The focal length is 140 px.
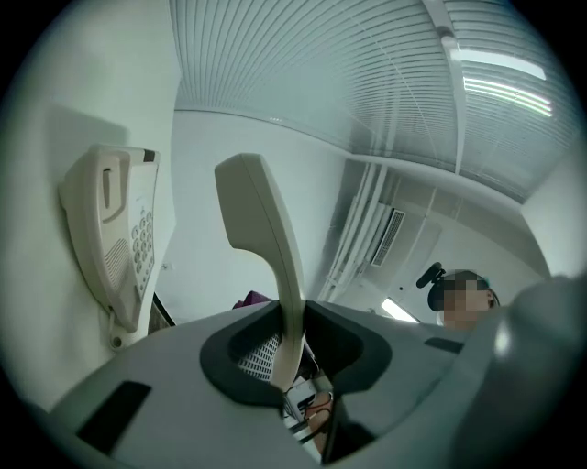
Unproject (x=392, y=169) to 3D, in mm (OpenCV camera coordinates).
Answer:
(1339, -887, 1547)

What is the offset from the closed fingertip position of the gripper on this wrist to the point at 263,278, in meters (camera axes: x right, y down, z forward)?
(-0.446, 0.600, 1.874)

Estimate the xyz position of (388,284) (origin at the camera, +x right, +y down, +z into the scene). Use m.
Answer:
(1.677, 0.889, 2.088)

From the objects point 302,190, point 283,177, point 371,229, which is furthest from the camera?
point 371,229

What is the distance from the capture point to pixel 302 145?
1297mm

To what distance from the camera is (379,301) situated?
2.17 m

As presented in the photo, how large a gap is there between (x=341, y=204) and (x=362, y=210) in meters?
0.39

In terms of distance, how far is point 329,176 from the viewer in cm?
176.5

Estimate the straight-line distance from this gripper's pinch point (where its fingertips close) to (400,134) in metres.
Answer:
1.07

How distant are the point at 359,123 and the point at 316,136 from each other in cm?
57.3

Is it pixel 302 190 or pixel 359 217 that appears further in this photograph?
pixel 359 217

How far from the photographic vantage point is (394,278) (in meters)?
2.00

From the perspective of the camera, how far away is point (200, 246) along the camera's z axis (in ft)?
4.23

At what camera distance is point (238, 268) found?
65.89 inches

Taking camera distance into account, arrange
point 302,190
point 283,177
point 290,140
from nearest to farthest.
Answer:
point 290,140, point 283,177, point 302,190

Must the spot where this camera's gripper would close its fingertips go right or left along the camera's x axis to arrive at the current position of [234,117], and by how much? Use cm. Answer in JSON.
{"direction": "left", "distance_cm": 45.2}

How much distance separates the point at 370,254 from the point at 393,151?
151.1cm

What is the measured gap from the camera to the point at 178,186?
92.2 centimetres

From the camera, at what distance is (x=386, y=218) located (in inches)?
68.28

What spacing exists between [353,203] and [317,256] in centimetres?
111.9

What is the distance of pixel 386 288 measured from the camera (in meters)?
2.11

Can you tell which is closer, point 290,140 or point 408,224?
point 290,140

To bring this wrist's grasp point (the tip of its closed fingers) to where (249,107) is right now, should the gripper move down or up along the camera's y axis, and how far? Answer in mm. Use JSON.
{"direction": "up", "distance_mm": 878}

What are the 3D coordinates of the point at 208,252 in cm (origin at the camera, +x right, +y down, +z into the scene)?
(-91.8, 19.8, 136.6)

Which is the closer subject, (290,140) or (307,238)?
(290,140)

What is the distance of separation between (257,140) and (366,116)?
862 mm

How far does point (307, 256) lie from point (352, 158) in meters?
1.66
